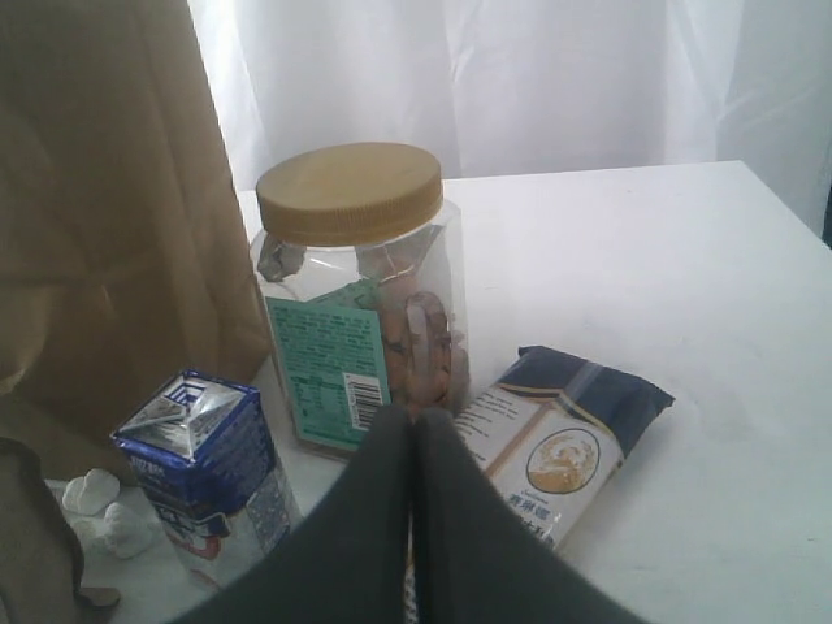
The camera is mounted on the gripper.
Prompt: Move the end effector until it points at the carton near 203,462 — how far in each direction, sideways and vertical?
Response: Shift 82 mm to the left and 83 mm down.

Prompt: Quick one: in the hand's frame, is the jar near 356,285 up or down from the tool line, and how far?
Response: The gripper's vertical error to the jar near 356,285, expressed in its own frame, is 41 mm down.

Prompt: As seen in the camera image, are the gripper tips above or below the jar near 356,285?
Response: The gripper tips appear below the jar near 356,285 in the camera image.

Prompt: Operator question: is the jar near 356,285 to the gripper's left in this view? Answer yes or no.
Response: yes

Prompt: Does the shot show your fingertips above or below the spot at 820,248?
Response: In the shot, the fingertips are below the spot at 820,248.

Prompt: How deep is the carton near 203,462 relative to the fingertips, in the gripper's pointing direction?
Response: Looks like 114 mm.

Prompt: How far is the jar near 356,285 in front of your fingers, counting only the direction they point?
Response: 200 mm.

